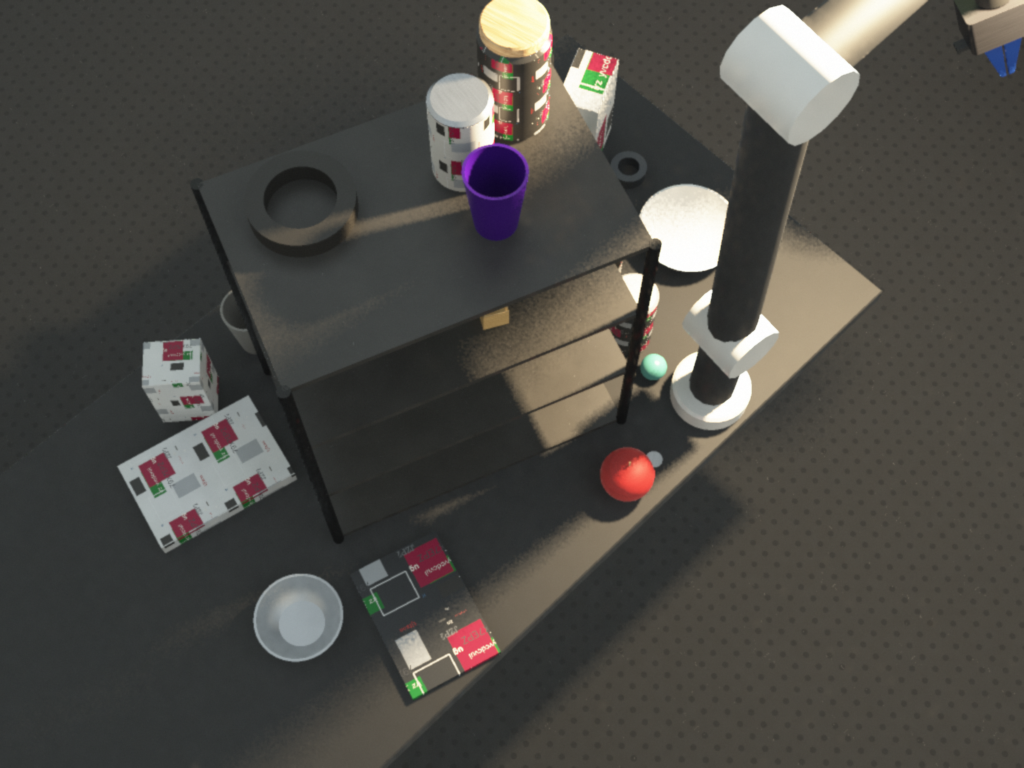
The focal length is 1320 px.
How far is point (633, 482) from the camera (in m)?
1.688
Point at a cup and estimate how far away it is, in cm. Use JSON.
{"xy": [495, 180], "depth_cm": 135.2}
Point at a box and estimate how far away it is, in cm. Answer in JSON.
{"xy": [180, 380], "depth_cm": 168.2}
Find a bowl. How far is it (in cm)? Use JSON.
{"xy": [298, 617], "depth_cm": 167.0}
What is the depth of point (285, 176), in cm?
138.6
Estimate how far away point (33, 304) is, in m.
2.763
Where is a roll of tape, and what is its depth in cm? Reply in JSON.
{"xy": [632, 161], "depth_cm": 195.1}
